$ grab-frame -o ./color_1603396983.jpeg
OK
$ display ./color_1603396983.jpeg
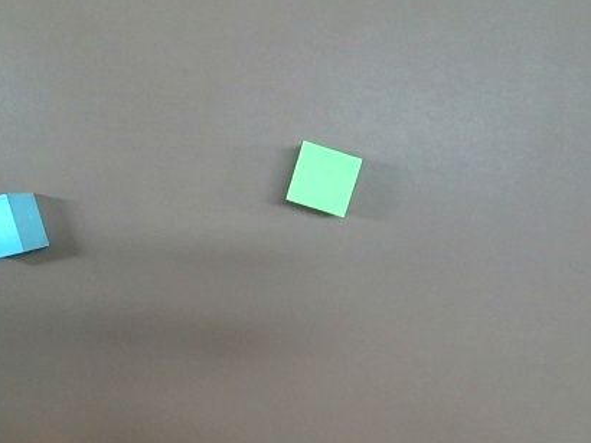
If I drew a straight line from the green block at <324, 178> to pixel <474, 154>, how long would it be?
6.7 in

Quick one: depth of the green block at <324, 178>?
21.7 in

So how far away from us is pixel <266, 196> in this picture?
24.1 in

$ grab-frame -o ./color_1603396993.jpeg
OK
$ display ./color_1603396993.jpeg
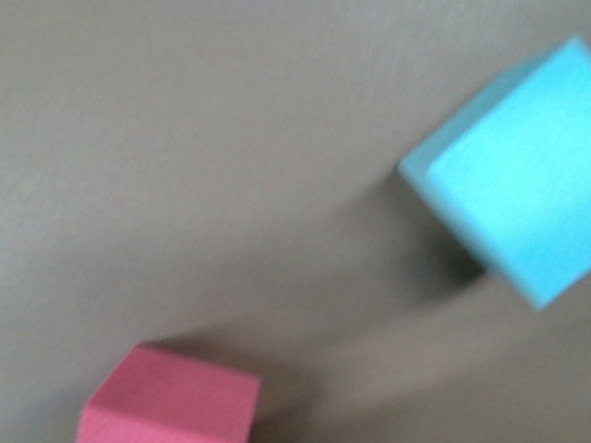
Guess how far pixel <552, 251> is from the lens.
7.0 in

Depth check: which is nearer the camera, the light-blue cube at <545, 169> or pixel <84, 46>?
the light-blue cube at <545, 169>

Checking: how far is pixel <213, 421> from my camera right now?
8.1 in

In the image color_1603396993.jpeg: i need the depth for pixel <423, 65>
8.9 in

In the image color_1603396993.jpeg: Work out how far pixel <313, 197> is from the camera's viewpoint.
9.3 in

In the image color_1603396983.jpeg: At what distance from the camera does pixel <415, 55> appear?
23.3 in

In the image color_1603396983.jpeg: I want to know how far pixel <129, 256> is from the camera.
24.6 in

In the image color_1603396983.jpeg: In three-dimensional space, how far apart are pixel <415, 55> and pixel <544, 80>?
5.3 in

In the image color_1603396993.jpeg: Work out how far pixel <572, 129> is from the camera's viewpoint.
6.8 in

